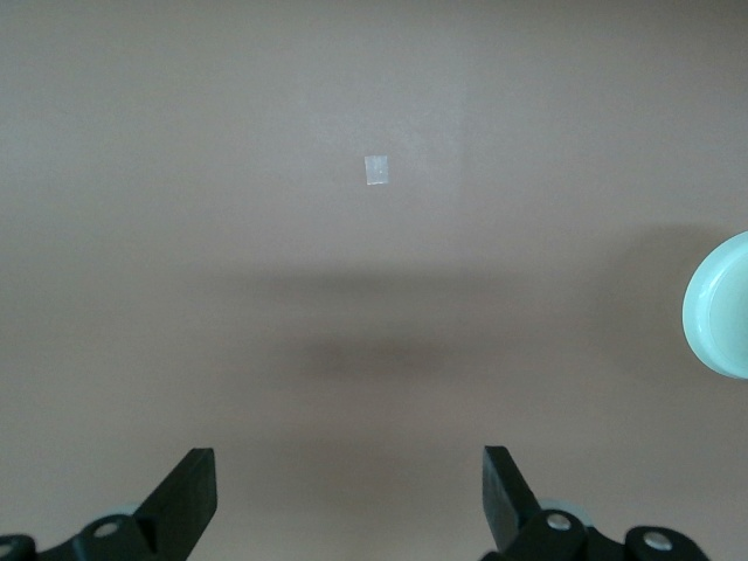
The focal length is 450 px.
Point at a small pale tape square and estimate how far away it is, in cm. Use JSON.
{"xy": [378, 171], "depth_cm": 49.3}
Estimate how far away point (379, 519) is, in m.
0.574
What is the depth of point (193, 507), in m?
0.133
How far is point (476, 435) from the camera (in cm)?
55.0
